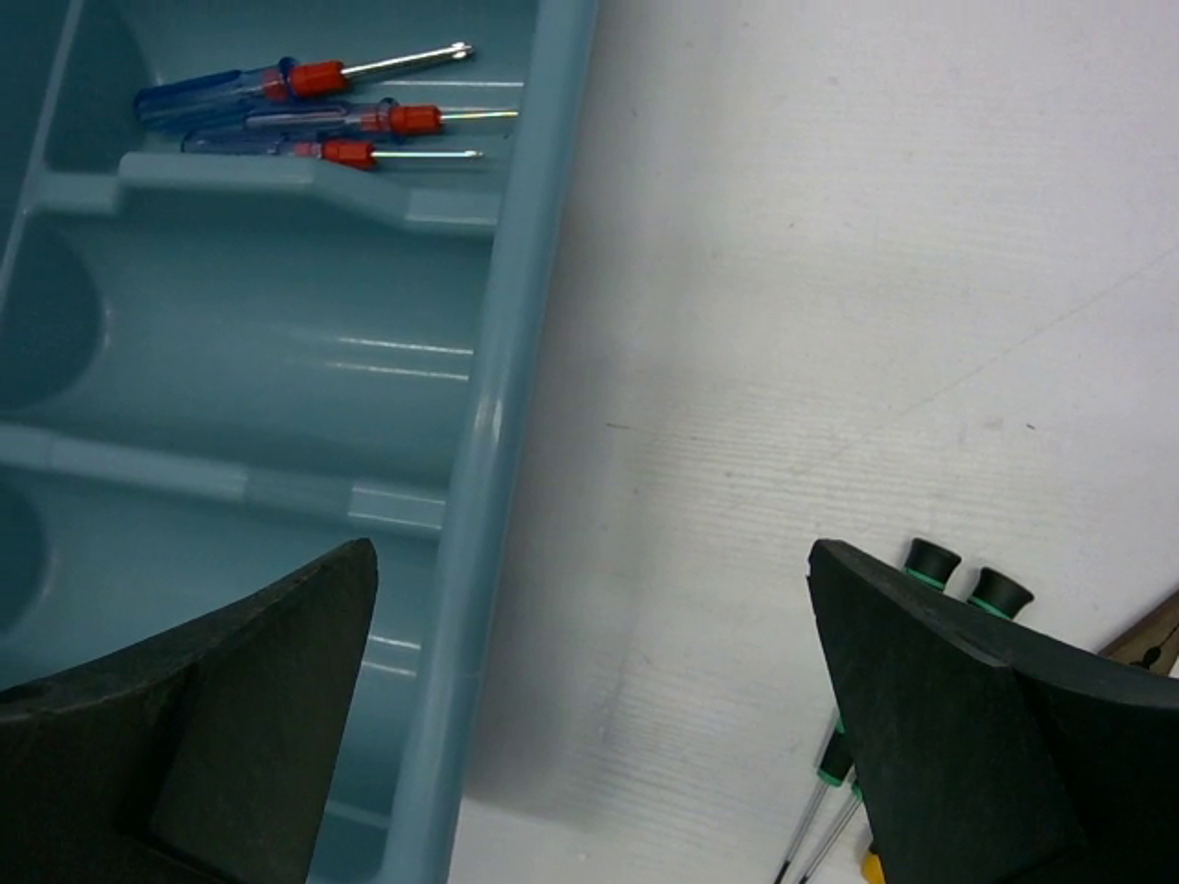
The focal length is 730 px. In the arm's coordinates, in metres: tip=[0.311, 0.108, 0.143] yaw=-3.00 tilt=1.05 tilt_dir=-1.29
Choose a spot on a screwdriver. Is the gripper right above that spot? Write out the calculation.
Screwdriver: pixel (186, 105)
Spot straight below the gripper: (679, 573)
Error right in the picture ≈ -0.239 m
Error up in the picture ≈ 0.236 m
Picture right, in the arm's axes = (cos(yaw), sin(yaw)) = (cos(-3.00), sin(-3.00)) = (-0.990, -0.141)
Picture up, in the arm's axes = (-sin(yaw), cos(yaw)) = (0.141, -0.990)
Move = error right · picture right + error up · picture up = -0.239 · (-0.990, -0.141) + 0.236 · (0.141, -0.990) = (0.270, -0.200) m
Goal = tip + move = (0.311, 0.108) + (0.270, -0.200) = (0.581, -0.092) m
Distance to move = √(0.270² + (-0.200)²) = 0.336 m
Lined up (within 0.02 m)? 0.336 ≥ 0.02, so no
